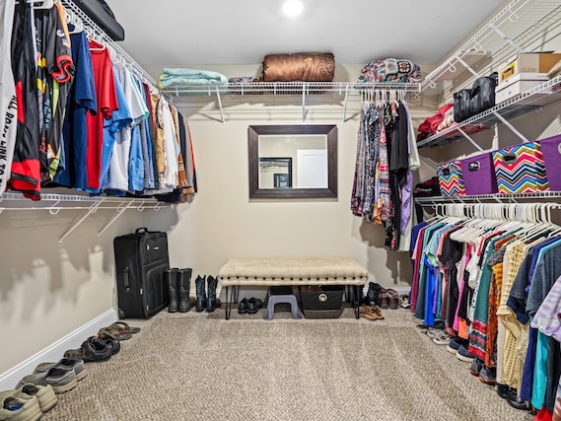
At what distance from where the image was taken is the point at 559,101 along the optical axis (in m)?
1.58

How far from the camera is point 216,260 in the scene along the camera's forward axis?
2937mm

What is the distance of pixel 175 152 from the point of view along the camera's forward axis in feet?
7.23

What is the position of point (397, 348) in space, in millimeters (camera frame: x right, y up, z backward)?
(790, -927, -1907)

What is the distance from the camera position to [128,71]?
1707 mm

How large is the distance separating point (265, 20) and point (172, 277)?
228 cm

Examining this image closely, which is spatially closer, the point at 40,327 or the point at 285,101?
the point at 40,327

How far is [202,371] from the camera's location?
5.56ft

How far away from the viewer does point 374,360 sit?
5.81ft

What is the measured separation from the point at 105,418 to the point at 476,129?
9.45 ft

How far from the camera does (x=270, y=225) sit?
2.92 meters

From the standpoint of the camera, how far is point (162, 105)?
83.3 inches

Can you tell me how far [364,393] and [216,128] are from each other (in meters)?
2.52

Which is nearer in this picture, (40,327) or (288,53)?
(40,327)

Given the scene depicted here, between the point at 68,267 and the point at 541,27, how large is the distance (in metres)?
3.39

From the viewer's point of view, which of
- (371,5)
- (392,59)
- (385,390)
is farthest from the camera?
(392,59)

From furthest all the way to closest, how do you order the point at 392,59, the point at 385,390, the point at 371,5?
the point at 392,59, the point at 371,5, the point at 385,390

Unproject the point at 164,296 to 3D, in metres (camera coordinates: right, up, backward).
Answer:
(-1.08, -0.80, -2.68)

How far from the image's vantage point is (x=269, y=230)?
2.92 meters

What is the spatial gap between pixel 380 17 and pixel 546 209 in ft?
5.68

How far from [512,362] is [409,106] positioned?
2411mm

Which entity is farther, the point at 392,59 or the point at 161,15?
the point at 392,59

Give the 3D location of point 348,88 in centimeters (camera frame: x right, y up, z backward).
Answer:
(66, 118, -275)
